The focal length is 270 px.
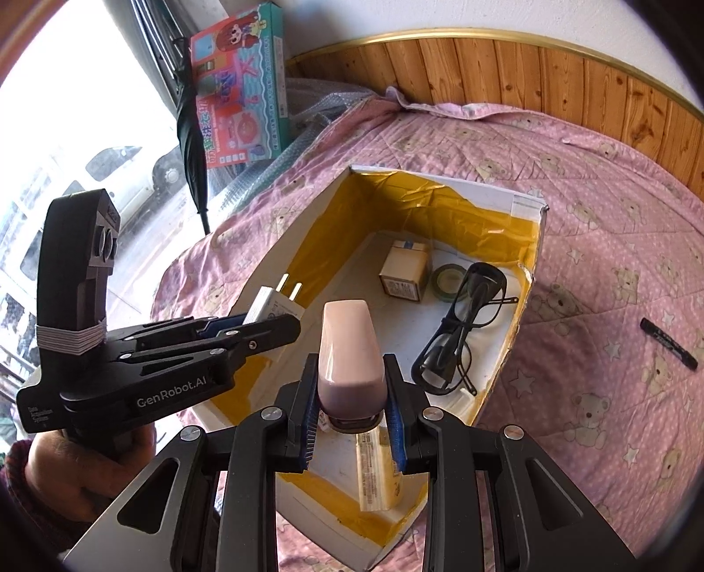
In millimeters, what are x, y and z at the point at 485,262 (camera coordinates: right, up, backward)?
(164, 35, -294)

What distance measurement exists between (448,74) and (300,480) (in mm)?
738

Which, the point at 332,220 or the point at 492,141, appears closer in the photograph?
the point at 332,220

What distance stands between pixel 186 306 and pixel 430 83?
0.727m

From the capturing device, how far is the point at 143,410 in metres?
0.075

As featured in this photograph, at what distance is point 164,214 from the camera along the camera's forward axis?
3106mm

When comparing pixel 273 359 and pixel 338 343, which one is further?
pixel 273 359

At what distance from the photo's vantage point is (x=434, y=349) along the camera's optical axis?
0.250 metres

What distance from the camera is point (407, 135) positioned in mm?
493

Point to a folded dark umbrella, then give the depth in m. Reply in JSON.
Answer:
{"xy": [192, 132], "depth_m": 0.524}

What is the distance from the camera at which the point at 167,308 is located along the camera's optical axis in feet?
1.538

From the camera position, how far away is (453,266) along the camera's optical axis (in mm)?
307

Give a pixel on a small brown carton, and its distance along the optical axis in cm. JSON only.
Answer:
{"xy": [405, 271], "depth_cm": 28.0}

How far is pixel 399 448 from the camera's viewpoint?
2.70 inches

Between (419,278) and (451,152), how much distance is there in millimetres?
299

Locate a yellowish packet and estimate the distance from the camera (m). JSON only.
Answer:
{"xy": [376, 471], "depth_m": 0.178}

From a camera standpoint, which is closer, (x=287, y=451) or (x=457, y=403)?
(x=287, y=451)

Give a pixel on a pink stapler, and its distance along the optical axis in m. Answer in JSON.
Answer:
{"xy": [348, 343], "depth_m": 0.101}

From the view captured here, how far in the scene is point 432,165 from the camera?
1.363 feet

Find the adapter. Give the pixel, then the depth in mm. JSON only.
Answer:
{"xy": [271, 306], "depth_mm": 167}

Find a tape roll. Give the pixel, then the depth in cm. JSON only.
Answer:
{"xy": [449, 280], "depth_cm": 30.1}

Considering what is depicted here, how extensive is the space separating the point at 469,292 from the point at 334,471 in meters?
0.233

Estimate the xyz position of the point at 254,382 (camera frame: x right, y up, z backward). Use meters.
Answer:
(-0.110, -0.106, -0.292)
